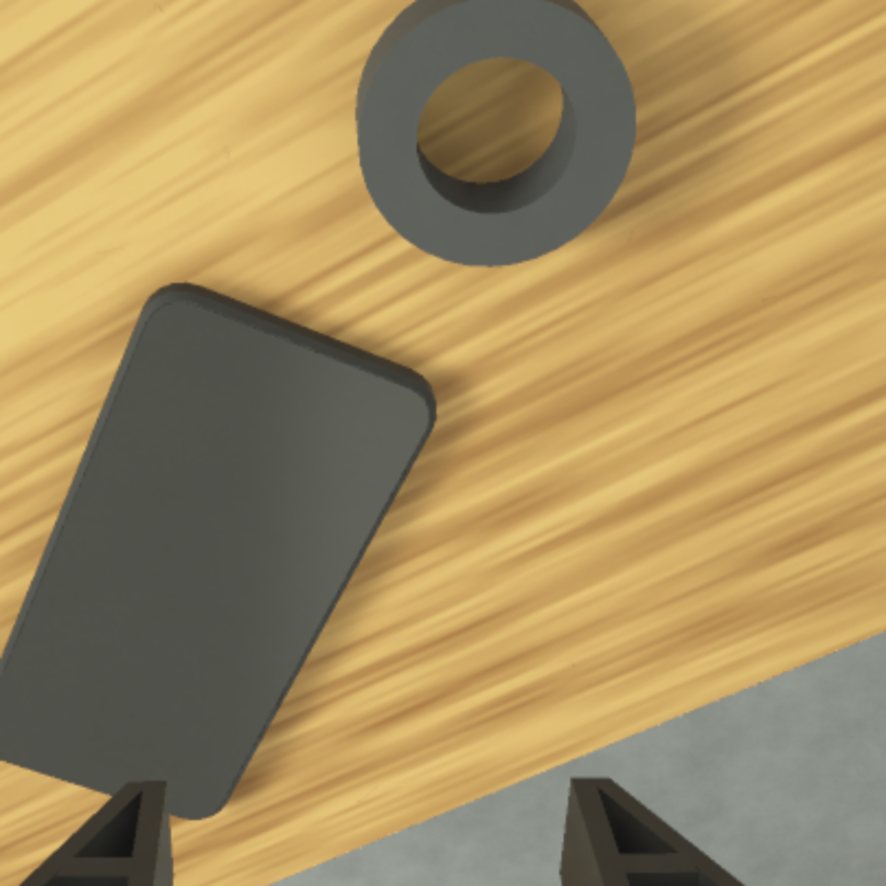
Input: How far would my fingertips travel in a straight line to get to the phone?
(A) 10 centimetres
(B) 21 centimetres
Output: B
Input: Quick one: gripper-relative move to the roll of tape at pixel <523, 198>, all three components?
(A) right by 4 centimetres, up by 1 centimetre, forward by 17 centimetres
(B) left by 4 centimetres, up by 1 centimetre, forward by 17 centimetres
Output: A
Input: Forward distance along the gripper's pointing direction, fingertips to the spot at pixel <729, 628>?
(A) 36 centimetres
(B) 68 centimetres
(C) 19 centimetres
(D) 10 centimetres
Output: C
